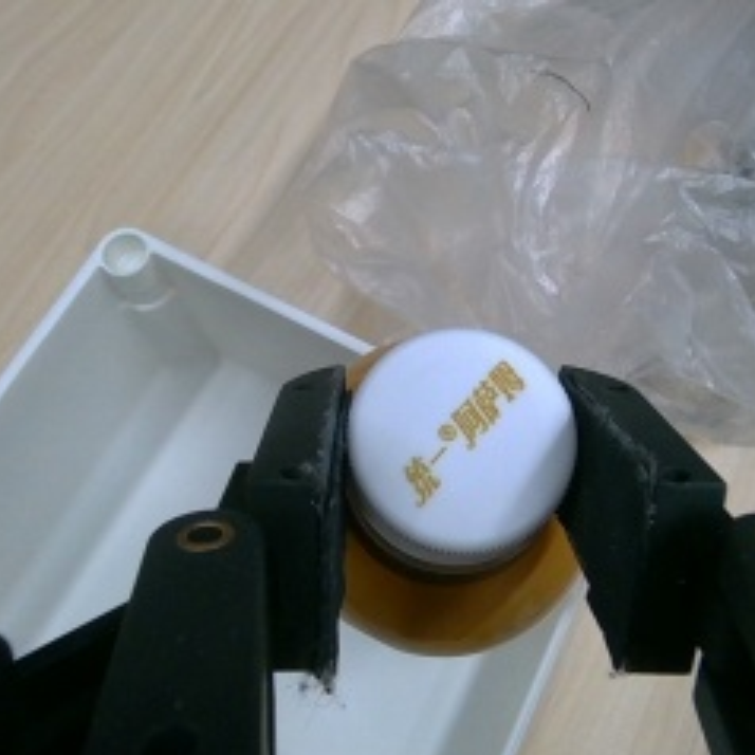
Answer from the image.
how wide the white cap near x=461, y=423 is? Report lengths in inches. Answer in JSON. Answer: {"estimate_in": 1.2}
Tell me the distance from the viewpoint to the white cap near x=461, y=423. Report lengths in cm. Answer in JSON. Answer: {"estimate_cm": 9.2}
